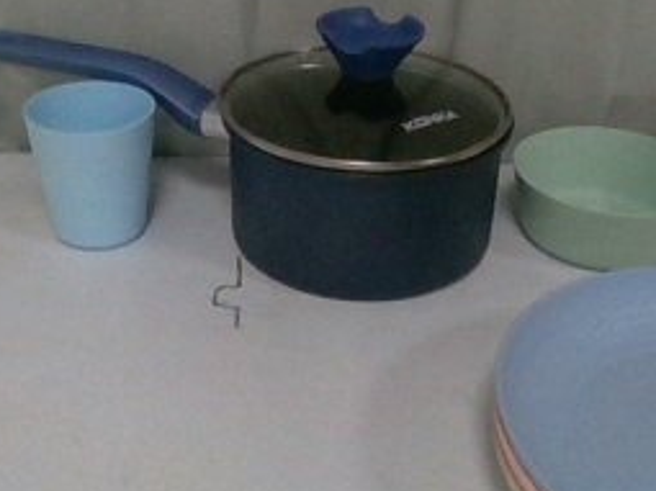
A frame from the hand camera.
Measure longest side of the blue cup seen at (91, 127). Answer in meters.
Answer: around 0.104m
narrower than 0.04m, the blue cup seen at (91, 127)? Answer yes or no.
Answer: no
